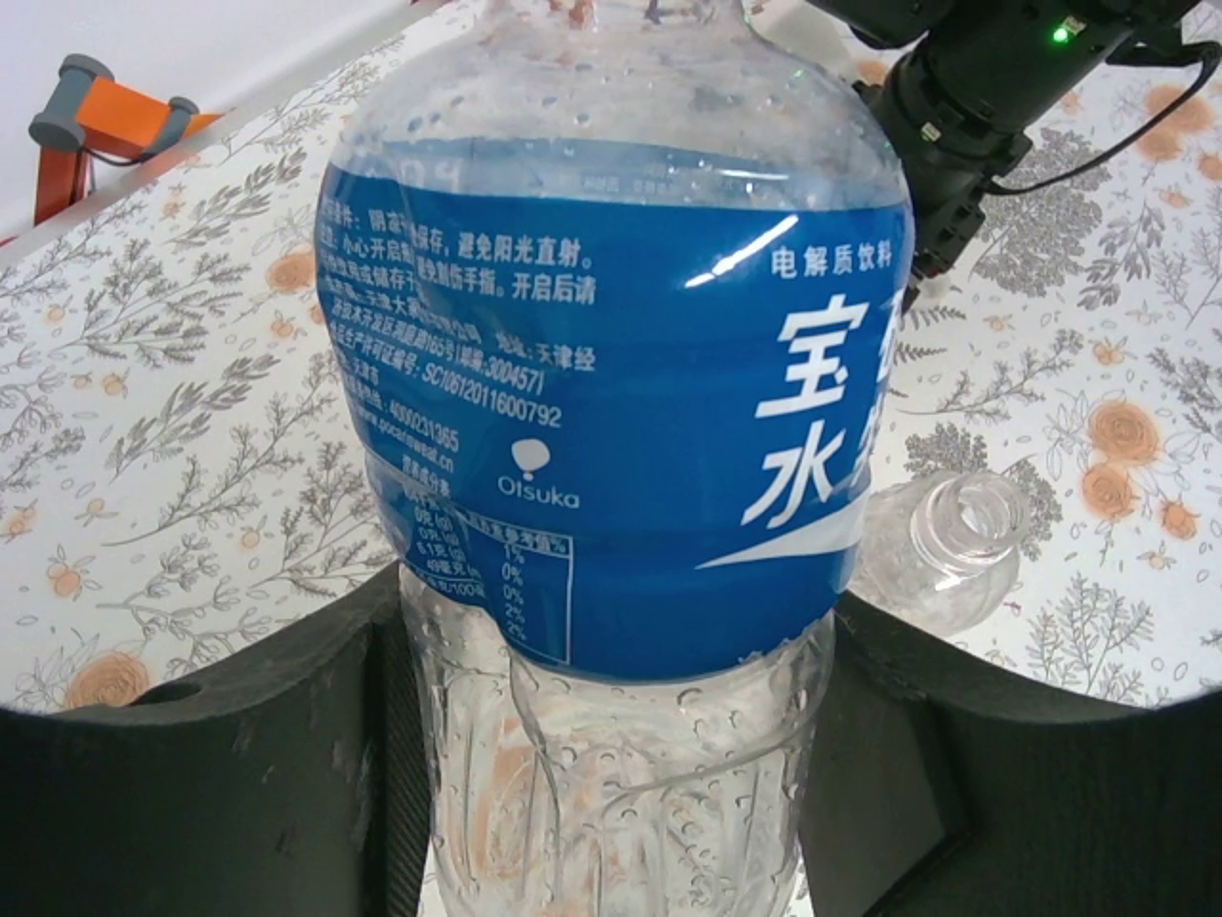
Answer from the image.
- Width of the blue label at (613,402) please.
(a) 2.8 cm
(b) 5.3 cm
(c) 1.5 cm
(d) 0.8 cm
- b
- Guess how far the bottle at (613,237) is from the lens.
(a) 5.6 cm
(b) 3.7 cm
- a
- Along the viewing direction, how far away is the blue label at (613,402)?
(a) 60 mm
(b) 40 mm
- a
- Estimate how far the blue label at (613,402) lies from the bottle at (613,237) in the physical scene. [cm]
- 1.3 cm
